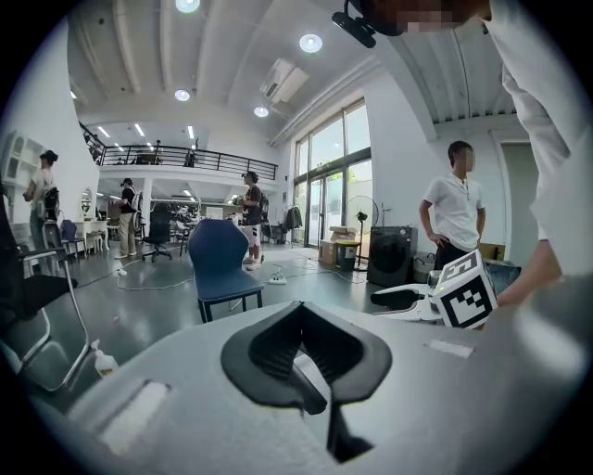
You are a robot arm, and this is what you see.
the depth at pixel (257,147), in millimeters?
Its depth is about 5694 millimeters.

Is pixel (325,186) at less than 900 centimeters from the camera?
yes

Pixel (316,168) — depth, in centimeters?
Approximately 440.4 centimeters.

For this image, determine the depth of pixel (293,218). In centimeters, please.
Close to 475.5 centimeters.

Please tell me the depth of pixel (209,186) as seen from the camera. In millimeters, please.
5608 millimeters from the camera.

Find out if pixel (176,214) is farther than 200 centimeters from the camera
yes

